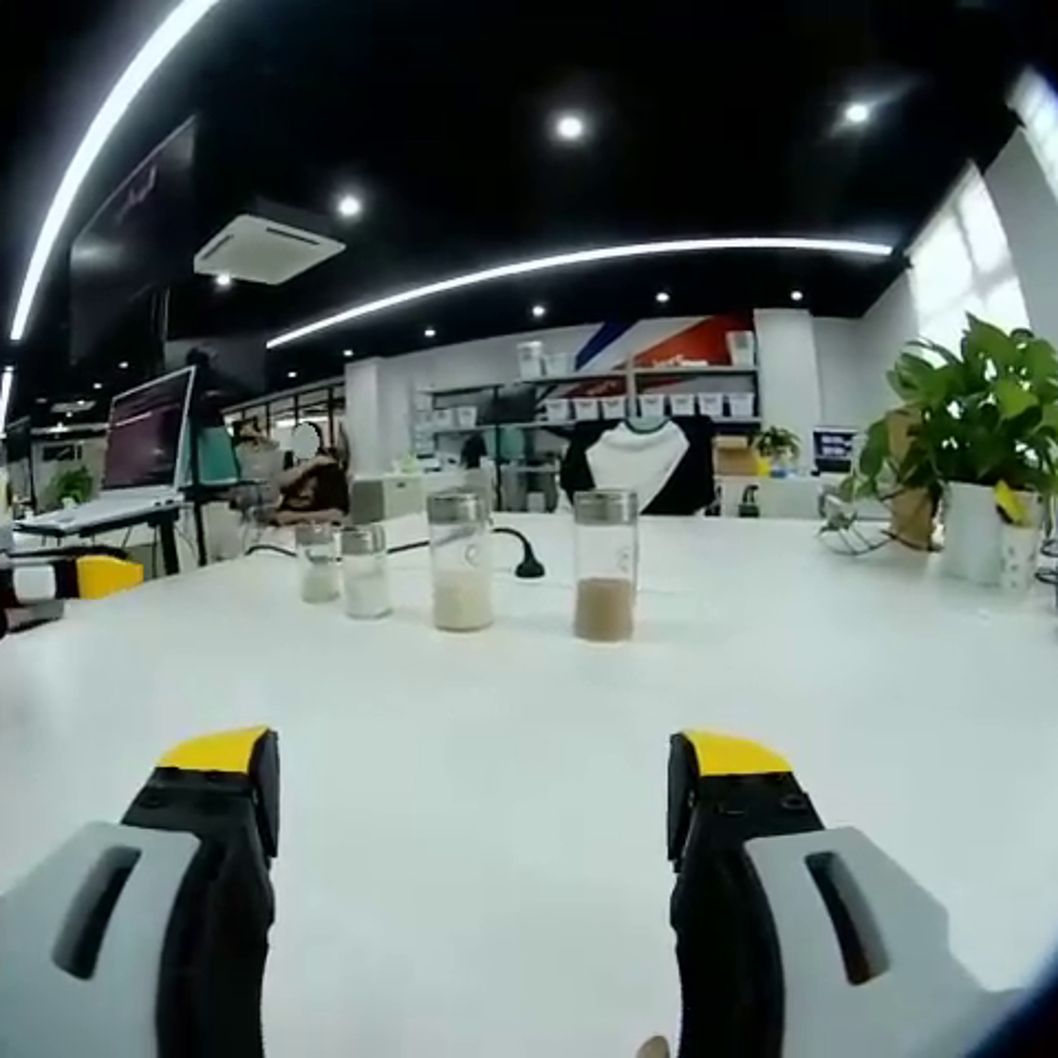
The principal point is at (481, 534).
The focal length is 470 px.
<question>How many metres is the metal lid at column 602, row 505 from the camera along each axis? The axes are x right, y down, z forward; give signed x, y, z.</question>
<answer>[0.102, -0.018, 0.357]</answer>
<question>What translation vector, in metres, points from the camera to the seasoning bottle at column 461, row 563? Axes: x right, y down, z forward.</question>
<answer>[-0.009, 0.030, 0.402]</answer>
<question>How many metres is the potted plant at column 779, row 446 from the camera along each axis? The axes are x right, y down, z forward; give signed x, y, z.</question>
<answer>[1.981, -0.534, 2.510]</answer>
